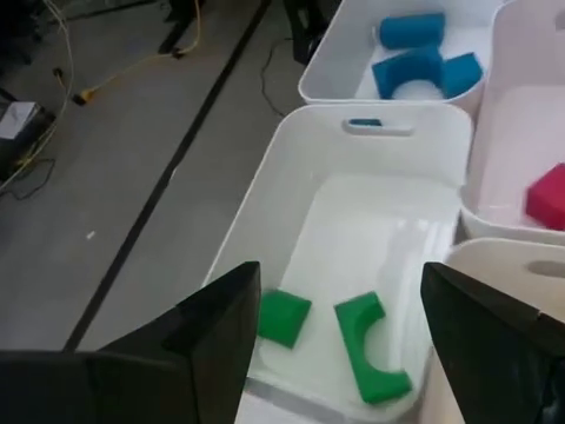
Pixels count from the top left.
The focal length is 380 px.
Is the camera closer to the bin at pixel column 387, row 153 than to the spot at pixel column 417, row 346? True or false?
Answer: False
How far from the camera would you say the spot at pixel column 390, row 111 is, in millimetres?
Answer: Somewhere near 269 millimetres.
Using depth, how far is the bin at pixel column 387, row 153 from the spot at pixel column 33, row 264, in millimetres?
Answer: That's roughly 2125 millimetres.
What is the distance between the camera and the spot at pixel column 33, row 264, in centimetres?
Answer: About 193.2 centimetres from the camera.
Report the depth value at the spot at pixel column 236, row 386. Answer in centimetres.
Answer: About 8.6 centimetres from the camera.
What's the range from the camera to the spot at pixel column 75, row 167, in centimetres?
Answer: Its depth is about 225.4 centimetres.
